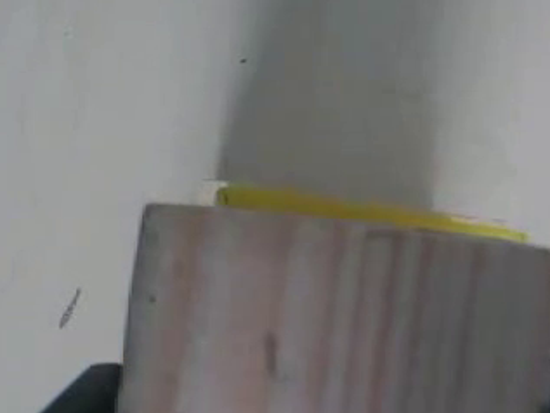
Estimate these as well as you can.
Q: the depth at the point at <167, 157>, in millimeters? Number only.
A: 302
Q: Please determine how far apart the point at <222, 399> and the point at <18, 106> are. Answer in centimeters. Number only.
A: 22.7
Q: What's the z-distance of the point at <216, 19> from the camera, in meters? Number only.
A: 0.306
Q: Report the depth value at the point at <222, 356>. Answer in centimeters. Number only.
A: 9.6
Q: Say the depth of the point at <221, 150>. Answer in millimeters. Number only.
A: 303
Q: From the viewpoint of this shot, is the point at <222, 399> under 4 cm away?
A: No.
